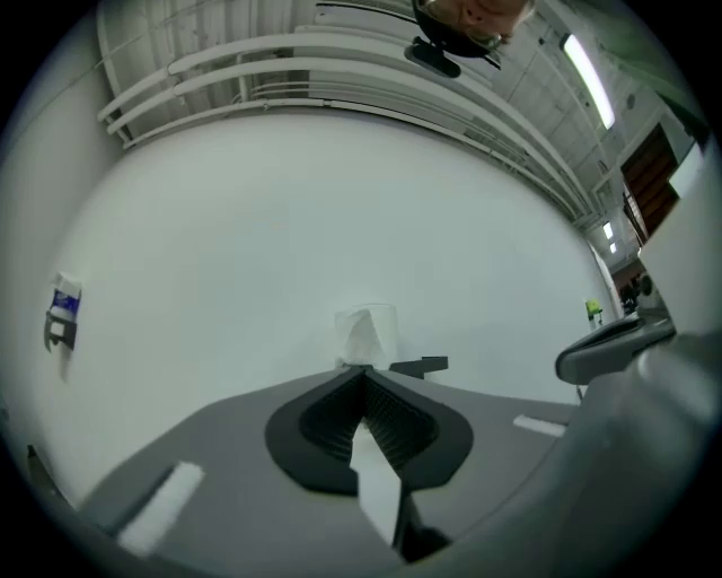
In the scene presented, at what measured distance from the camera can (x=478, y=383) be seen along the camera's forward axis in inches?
13.58

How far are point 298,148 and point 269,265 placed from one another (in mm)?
603

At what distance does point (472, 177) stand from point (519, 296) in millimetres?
719

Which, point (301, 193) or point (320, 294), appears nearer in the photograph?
point (320, 294)

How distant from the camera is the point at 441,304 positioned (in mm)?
410

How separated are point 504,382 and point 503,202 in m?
0.938

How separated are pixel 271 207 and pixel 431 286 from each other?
510 millimetres

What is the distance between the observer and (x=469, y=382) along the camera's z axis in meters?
0.343

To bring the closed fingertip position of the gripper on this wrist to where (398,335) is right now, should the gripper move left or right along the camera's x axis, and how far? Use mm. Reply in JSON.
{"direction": "right", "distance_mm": 74}

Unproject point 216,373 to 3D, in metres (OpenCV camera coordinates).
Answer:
(-0.304, 0.180, 0.269)

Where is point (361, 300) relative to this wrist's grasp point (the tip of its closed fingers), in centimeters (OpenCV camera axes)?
(-0.8, -2.3, 27.1)

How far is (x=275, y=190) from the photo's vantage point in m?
0.476

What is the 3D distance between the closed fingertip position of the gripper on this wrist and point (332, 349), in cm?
24.3

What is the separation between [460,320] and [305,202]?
0.551m

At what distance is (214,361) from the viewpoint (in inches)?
10.89

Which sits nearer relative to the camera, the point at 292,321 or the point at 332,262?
the point at 292,321

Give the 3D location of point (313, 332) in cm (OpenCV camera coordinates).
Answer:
(-10.0, 9.4, 33.8)

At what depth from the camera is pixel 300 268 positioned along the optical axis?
1.271 ft

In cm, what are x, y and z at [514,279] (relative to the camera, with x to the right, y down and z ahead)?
(57.7, -2.9, 51.4)

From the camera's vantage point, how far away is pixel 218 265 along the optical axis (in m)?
0.354

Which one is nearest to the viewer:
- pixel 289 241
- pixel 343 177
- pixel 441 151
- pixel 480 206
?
pixel 289 241

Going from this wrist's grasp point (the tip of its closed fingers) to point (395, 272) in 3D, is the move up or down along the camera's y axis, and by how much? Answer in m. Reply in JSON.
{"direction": "up", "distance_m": 0.090}

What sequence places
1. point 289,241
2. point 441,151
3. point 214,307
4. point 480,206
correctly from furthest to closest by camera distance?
point 441,151 > point 480,206 > point 289,241 > point 214,307

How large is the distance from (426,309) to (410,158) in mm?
756

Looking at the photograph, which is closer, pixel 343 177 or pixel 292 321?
pixel 292 321

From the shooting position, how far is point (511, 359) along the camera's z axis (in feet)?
1.271

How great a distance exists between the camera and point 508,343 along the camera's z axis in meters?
0.405
